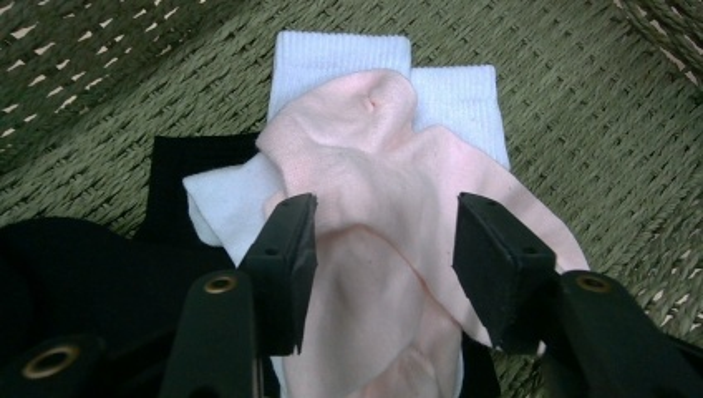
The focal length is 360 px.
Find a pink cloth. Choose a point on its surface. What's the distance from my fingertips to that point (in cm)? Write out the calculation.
Where the fingertips would meet: pixel (382, 223), depth ~ 11.4 cm
Pink cloth: pixel (387, 174), depth ~ 12.9 cm
Ahead = object depth - fingertip depth = 12.9 - 11.4 = 1.5 cm
Right of the fingertips ~ 0.3 cm
Down from the fingertips ~ -1.6 cm
Distance = sqrt(ahead**2 + right**2 + down**2) = sqrt(1.5**2 + 0.3**2 + (-1.6)**2) = 2.2 cm
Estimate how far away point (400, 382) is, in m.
0.111
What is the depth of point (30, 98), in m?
0.160
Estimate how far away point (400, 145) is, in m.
0.154
